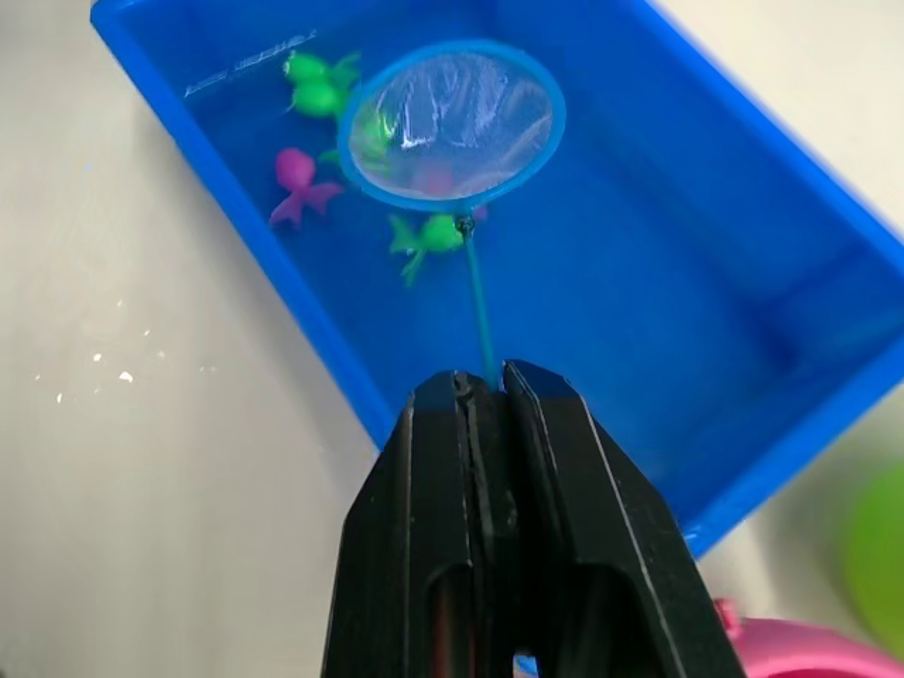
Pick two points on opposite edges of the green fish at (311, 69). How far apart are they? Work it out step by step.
True size: about 3.5 cm
Endpoints: (284, 69), (359, 71)
Size in pixels = sqrt((359 - 284)^2 + (71 - 69)^2) = 75 px
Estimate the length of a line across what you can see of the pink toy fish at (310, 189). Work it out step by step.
True size: about 2.6 cm
Endpoints: (283, 187), (342, 193)
Size in pixels = sqrt((342 - 283)^2 + (193 - 187)^2) = 59 px
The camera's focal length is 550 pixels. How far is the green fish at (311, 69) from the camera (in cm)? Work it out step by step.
Depth = focal length * true size / size in pixels = 550 * 3.5 / 75 = 25.7 cm
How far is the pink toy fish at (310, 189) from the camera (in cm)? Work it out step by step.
Depth = focal length * true size / size in pixels = 550 * 2.6 / 59 = 24.2 cm
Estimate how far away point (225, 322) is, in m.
0.255
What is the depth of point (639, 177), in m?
0.251
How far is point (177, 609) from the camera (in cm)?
21.8
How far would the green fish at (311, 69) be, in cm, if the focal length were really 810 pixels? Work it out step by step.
Depth = focal length * true size / size in pixels = 810 * 3.5 / 75 = 37.8 cm
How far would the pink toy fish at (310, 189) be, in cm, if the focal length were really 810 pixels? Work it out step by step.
Depth = focal length * true size / size in pixels = 810 * 2.6 / 59 = 35.7 cm
